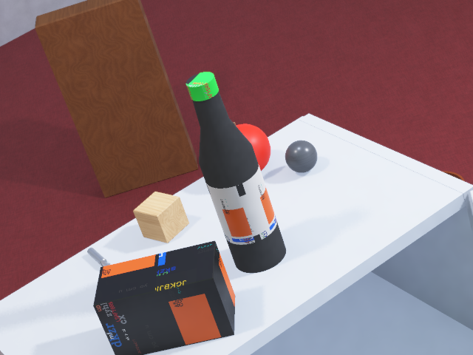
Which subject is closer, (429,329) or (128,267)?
(128,267)

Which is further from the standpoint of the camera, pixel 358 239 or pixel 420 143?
pixel 420 143

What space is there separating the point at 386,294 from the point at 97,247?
397 millimetres

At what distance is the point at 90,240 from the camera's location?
3.302m

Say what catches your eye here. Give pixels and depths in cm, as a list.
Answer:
- bottle [235,182]: 123.3 cm
- block [161,217]: 138.0 cm

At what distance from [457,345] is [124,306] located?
0.462m

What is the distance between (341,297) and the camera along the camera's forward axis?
158.4cm

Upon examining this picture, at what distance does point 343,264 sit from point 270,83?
2562mm

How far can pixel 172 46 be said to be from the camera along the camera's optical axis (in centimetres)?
426.7

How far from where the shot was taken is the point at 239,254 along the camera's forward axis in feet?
4.226

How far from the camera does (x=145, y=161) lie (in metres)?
3.427

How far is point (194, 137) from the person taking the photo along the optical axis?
363.9 centimetres

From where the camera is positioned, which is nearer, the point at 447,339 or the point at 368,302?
the point at 447,339

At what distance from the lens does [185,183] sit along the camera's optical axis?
341.8 centimetres

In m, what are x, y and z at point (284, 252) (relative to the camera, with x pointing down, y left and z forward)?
(0.083, -0.053, 1.305)

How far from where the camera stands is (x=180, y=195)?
4.856 feet

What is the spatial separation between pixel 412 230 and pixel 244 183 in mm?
196

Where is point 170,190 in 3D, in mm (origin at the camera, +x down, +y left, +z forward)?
(38, 192, 3408)
